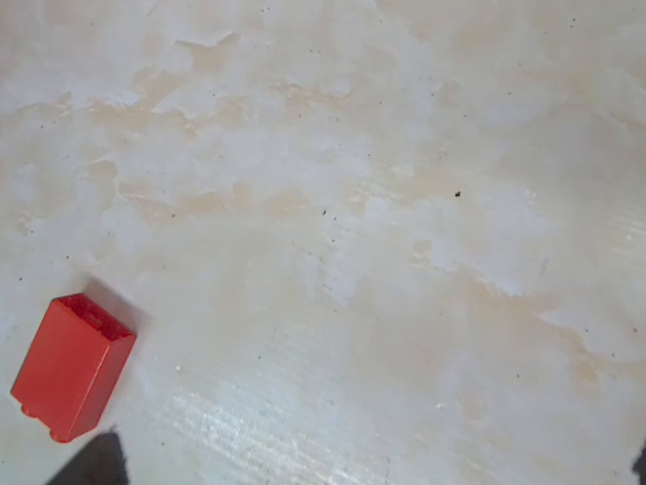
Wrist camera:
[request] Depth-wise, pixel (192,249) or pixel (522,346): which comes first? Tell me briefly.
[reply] Comparing how far pixel (192,249) and pixel (522,346) are from the camera, the nearer is pixel (522,346).
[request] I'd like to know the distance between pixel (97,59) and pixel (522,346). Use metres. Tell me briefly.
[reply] distance from pixel (97,59) to pixel (522,346) is roughly 0.201 m
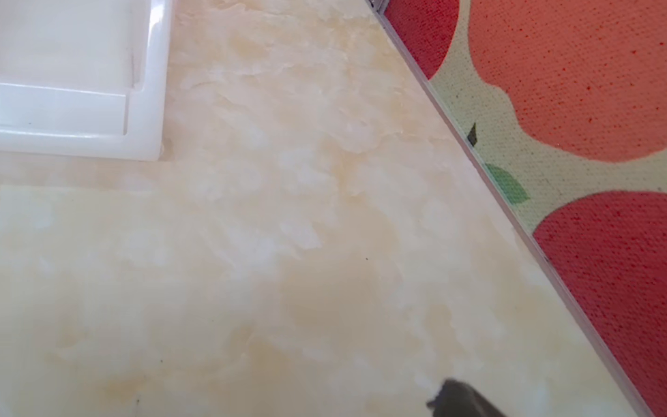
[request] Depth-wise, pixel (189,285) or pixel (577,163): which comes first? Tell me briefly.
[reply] Comparing how far pixel (189,285) and pixel (577,163) are from the camera, the nearer is pixel (189,285).
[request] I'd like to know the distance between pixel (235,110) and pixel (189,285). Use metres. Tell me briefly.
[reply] distance from pixel (235,110) to pixel (189,285) is roughly 0.110 m
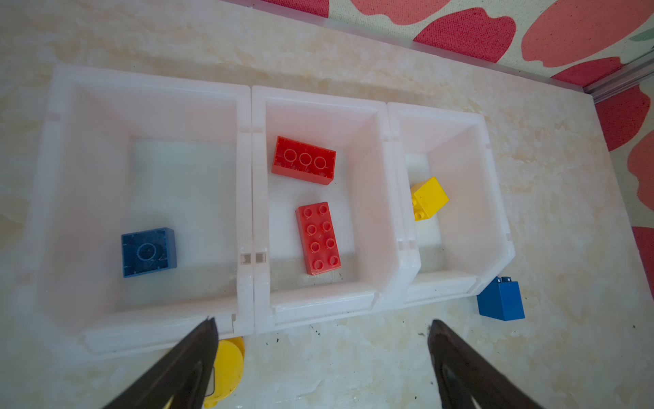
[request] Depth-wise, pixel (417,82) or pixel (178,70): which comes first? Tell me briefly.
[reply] Comparing how far pixel (417,82) and pixel (178,70) are from the camera, the nearer is pixel (178,70).
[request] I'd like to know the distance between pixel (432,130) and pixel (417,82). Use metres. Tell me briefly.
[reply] distance from pixel (432,130) to pixel (417,82) is roughly 0.130 m
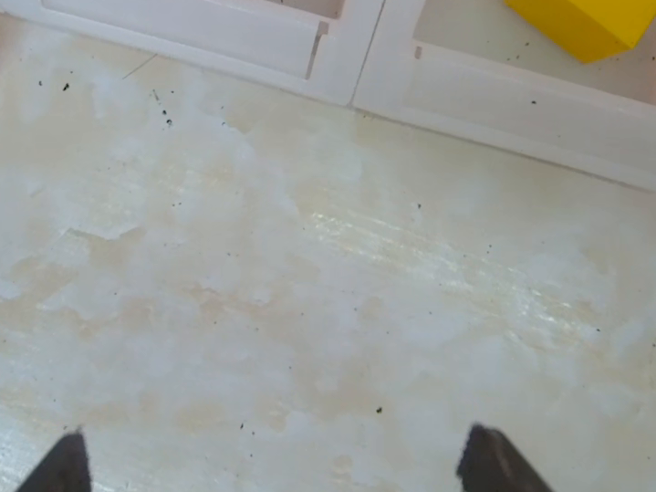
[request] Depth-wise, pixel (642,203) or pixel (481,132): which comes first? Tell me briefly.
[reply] Comparing how far pixel (642,203) and pixel (481,132) are from the camera, the nearer is pixel (481,132).
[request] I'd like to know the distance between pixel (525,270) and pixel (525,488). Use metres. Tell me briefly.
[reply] distance from pixel (525,270) to pixel (525,488) is roughly 0.160 m
